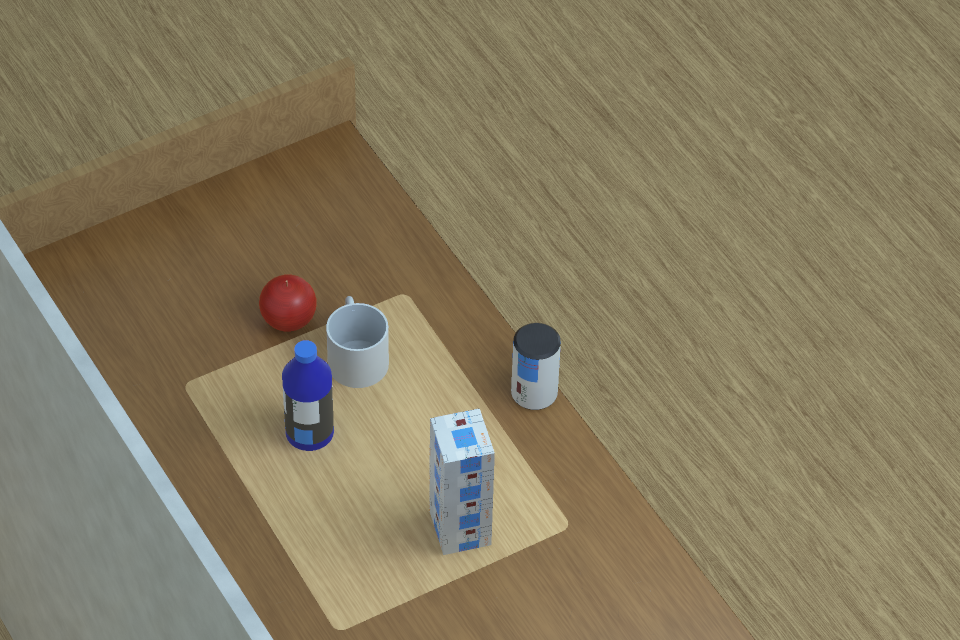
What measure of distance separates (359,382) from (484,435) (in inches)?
14.07

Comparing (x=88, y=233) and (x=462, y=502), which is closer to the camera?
(x=462, y=502)

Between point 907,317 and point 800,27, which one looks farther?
point 800,27

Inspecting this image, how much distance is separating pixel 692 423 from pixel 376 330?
0.973m

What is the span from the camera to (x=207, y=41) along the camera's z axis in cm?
531.6

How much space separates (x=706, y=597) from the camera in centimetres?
369.4

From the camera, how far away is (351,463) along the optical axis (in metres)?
3.826

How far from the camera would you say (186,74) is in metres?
5.258

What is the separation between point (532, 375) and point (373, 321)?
0.254 metres

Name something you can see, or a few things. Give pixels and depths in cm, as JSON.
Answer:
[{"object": "bottle", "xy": [308, 399], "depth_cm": 374.9}, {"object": "can", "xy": [535, 366], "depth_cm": 381.2}]

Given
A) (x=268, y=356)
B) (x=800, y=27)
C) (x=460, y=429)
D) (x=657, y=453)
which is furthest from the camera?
(x=800, y=27)

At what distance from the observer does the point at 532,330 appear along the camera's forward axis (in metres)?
3.828

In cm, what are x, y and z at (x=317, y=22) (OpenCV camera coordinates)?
(-31.7, -58.0, 535.5)

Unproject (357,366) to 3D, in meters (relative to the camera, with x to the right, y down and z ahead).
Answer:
(-0.173, 0.066, 3.874)

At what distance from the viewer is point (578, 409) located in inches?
187.21

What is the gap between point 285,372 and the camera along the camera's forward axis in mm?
3753

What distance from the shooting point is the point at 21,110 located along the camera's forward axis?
5.189 metres

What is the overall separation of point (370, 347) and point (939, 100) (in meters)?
1.795
